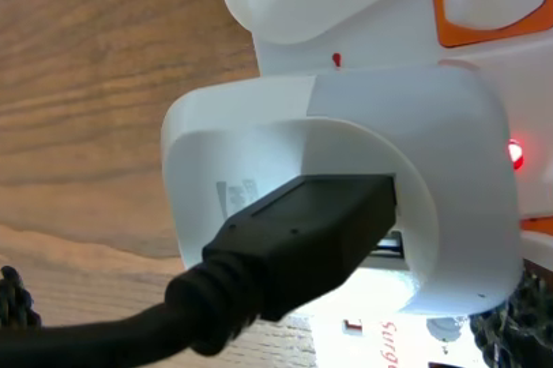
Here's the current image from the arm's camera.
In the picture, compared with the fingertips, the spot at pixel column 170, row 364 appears lower.
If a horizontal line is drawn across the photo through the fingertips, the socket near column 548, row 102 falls above it.
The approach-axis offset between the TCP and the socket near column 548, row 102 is 12 mm.
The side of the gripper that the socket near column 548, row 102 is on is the right.
